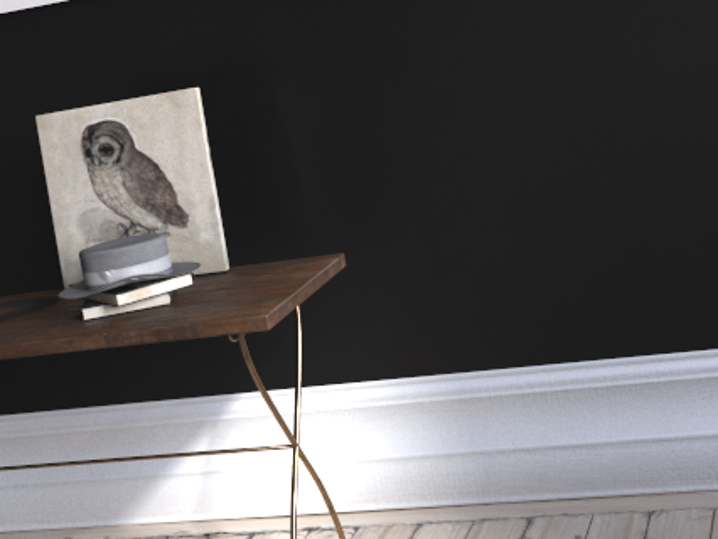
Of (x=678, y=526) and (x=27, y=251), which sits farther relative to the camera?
(x=27, y=251)

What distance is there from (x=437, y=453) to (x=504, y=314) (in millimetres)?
401

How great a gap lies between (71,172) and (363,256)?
0.76 metres

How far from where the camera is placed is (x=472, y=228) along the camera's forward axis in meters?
3.67

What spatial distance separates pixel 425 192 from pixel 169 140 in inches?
25.4

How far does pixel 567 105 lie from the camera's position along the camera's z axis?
354 centimetres

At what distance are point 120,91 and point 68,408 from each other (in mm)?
906

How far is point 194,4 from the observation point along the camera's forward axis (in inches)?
147

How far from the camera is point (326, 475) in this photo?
390cm

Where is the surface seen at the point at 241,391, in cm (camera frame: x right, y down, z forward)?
(-31, 32, 395)

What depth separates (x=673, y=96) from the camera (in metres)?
3.47

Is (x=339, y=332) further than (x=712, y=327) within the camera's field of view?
Yes

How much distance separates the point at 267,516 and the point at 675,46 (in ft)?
5.22

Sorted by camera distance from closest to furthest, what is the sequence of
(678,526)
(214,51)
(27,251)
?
(678,526), (214,51), (27,251)

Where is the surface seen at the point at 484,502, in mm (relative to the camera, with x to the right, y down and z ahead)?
(306, 573, 3793)

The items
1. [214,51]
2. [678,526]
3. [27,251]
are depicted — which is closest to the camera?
[678,526]

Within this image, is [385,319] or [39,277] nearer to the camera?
[385,319]

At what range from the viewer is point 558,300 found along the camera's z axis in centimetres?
366

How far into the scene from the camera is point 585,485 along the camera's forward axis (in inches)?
146

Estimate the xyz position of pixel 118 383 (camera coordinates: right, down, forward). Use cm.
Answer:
(-65, 31, 405)

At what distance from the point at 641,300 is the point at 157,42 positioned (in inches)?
53.4

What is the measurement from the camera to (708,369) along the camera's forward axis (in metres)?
3.58

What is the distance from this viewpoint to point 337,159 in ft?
12.2
